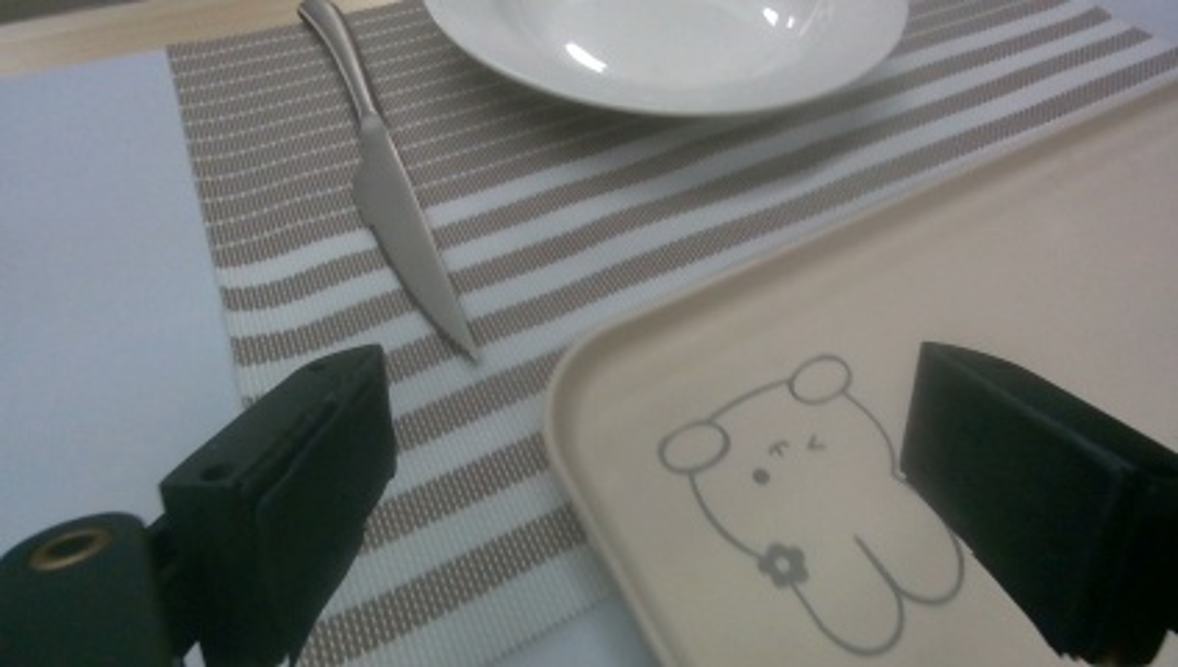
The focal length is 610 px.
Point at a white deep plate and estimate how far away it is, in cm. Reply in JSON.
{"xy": [648, 56], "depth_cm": 27.5}
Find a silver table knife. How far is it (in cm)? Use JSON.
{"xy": [382, 190], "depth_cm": 22.8}
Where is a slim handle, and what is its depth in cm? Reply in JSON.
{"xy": [340, 43], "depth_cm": 28.2}
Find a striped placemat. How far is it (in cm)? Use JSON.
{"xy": [595, 207], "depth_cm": 22.7}
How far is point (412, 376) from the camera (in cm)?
18.3
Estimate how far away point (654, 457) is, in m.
0.17
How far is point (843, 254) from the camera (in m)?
0.21
